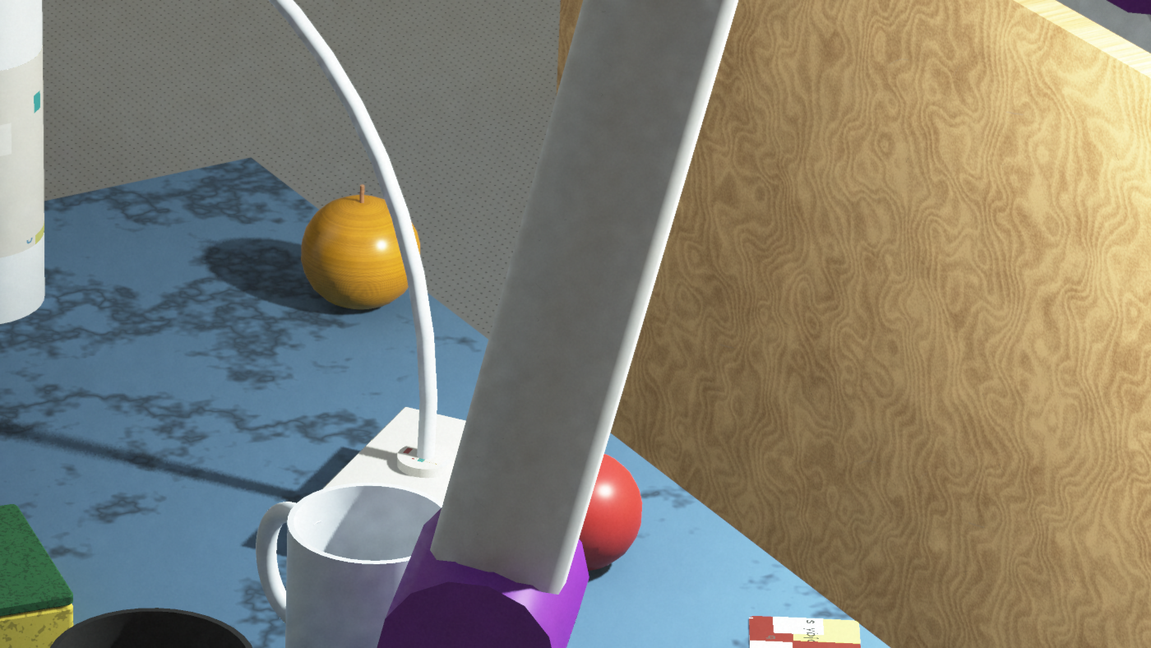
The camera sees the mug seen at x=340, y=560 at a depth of 6.9 feet.
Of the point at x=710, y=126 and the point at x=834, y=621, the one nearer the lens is the point at x=834, y=621.
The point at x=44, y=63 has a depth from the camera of 16.3 feet.
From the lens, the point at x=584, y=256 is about 6.2 feet away.
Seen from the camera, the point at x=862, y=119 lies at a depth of 8.4 feet.
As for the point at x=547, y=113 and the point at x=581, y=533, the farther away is the point at x=547, y=113.
